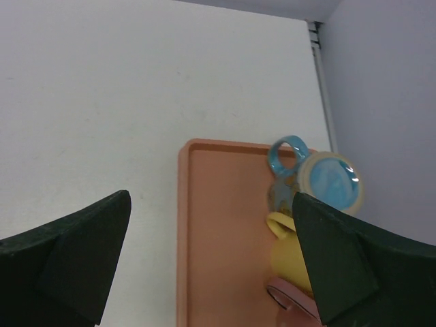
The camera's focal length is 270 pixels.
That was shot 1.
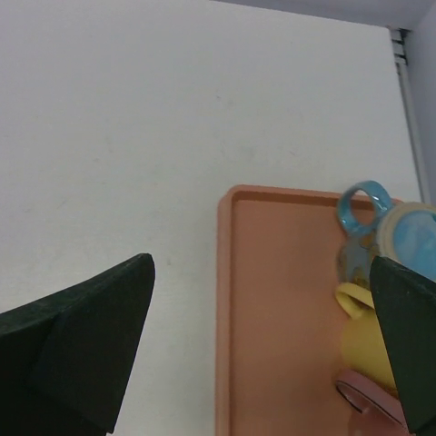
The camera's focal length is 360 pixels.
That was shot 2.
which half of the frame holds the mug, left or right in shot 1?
right
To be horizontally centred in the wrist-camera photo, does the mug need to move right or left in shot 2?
left
